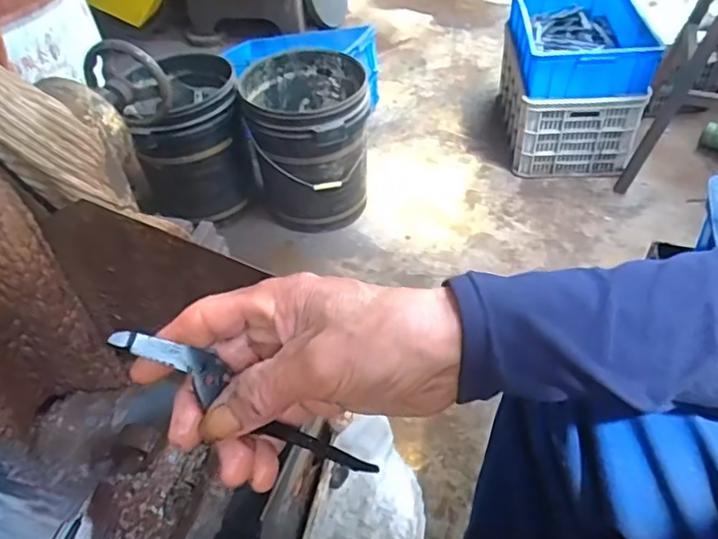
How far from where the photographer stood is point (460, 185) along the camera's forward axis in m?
2.133

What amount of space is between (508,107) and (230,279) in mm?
1876

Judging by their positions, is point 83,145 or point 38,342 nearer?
point 83,145

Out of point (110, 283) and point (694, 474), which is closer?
point (694, 474)

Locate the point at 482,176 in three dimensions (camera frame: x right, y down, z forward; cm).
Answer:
(42.5, -32.0, 203.6)

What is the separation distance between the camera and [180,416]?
27.9cm

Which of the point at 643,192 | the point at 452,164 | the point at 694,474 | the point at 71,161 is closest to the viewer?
the point at 694,474

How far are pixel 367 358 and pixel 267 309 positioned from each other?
5.5cm

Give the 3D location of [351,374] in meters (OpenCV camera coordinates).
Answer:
(-0.003, 0.044, 0.248)

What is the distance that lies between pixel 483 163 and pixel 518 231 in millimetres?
411

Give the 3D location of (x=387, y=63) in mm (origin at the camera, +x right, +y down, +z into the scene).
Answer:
(126, -916, 2639)

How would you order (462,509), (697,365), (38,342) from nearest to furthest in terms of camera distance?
(697,365) → (38,342) → (462,509)

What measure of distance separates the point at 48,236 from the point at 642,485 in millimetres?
484

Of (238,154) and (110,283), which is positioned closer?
(110,283)

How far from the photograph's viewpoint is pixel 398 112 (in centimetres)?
236.2

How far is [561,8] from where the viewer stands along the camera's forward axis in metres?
2.073

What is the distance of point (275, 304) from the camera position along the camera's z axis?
0.272m

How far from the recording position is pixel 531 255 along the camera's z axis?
1.726 m

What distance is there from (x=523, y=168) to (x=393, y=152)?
1.610 ft

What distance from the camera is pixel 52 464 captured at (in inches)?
22.66

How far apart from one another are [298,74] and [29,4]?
0.743 meters

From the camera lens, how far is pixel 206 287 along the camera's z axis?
1.596ft

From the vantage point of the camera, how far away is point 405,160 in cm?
221.1
